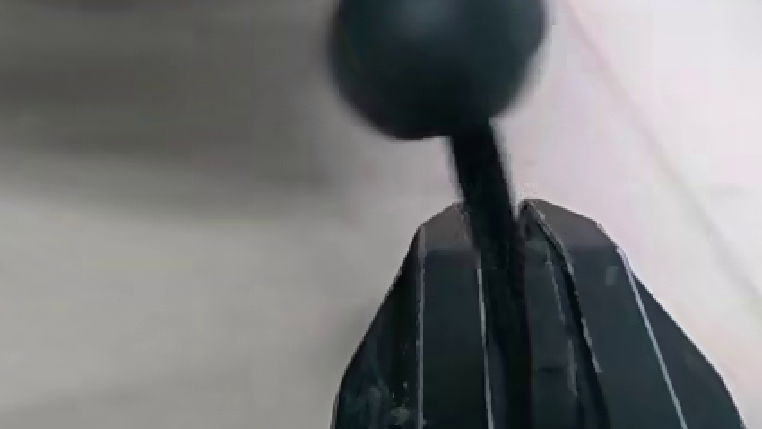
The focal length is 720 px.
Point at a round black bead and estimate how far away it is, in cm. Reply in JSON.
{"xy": [436, 42], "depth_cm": 7.5}
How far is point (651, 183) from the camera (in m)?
0.155
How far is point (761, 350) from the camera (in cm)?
13.9
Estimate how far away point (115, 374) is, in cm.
8.3
